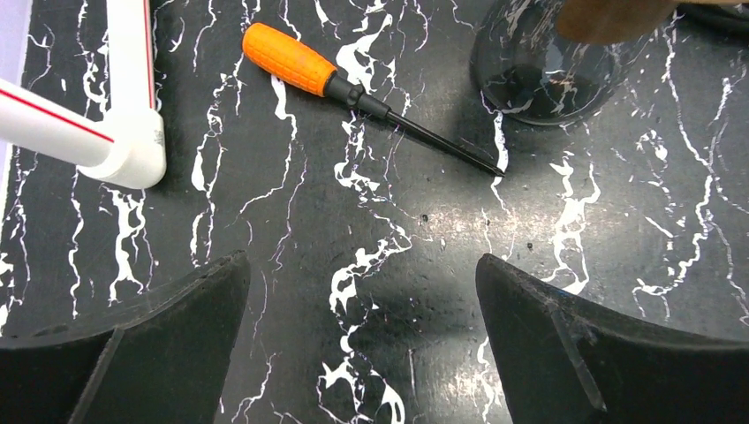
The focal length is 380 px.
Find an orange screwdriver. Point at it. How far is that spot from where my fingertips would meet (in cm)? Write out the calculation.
Where the fingertips would meet: at (361, 261), depth ~ 14.9 cm
Orange screwdriver: at (287, 59), depth ~ 23.5 cm
Forward = object depth - fingertip depth = 23.5 - 14.9 = 8.6 cm
Right of the fingertips ~ -4.7 cm
Down from the fingertips ~ -11.4 cm
Distance = sqrt(forward**2 + right**2 + down**2) = sqrt(8.6**2 + (-4.7)**2 + (-11.4)**2) = 15.0 cm
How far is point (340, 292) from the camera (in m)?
0.24
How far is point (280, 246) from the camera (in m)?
0.24
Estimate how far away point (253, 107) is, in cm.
26.1
